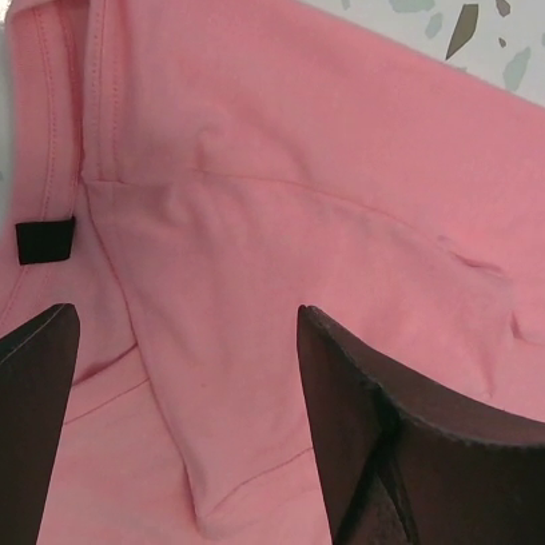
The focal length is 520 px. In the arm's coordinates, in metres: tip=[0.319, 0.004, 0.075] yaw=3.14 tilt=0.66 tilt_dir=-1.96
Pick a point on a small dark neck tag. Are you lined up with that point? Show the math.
Small dark neck tag: at (43, 243)
Going straight down, the gripper lands at: (146, 255)
Gap right in the picture ≈ -0.038 m
Gap up in the picture ≈ 0.007 m
Picture right, in the arm's axes = (cos(yaw), sin(yaw)) = (cos(3.14), sin(3.14)) = (-1.000, 0.002)
Picture up, in the arm's axes = (-sin(yaw), cos(yaw)) = (-0.002, -1.000)
Move = gap right × picture right + gap up × picture up = -0.038 × (-1.000, 0.002) + 0.007 × (-0.002, -1.000) = (0.038, -0.007) m
New position = tip + move = (0.319, 0.004) + (0.038, -0.007) = (0.357, -0.003) m
Length of the move = √(0.038² + (-0.007)²) = 0.039 m
Lined up (within 0.02 m)? 0.039 ≥ 0.02, so no
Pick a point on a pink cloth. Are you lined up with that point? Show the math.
Pink cloth: at (257, 158)
Going straight down, the gripper lands at: (146, 255)
Gap right in the picture ≈ 0.047 m
Gap up in the picture ≈ 0.037 m
Picture right, in the arm's axes = (cos(yaw), sin(yaw)) = (cos(3.14), sin(3.14)) = (-1.000, 0.002)
Picture up, in the arm's axes = (-sin(yaw), cos(yaw)) = (-0.002, -1.000)
Move = gap right × picture right + gap up × picture up = 0.047 × (-1.000, 0.002) + 0.037 × (-0.002, -1.000) = (-0.047, -0.037) m
New position = tip + move = (0.319, 0.004) + (-0.047, -0.037) = (0.272, -0.033) m
Length of the move = √((-0.047)² + (-0.037)²) = 0.060 m
Lined up (within 0.02 m)? 0.060 ≥ 0.02, so no
